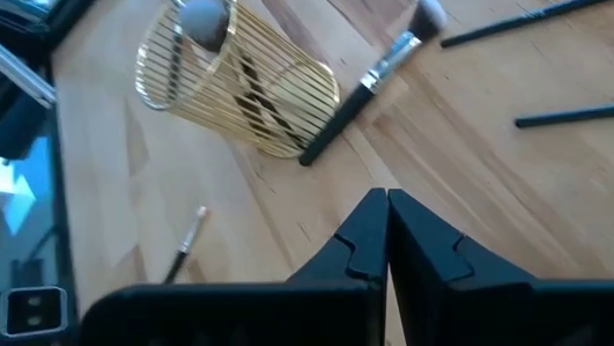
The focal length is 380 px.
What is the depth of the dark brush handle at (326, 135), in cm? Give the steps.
Actual size: about 6.9 cm
Edges: (301, 165), (367, 89)
Size in the image = sqrt((367 - 301)^2 + (165 - 89)^2) = 101 px
Distance from the camera = focal length * actual size / size in the image = 380 * 6.9 / 101 = 26.0 cm
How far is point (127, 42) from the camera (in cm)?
46.1
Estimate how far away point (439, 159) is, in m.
0.219
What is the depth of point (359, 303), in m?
0.035
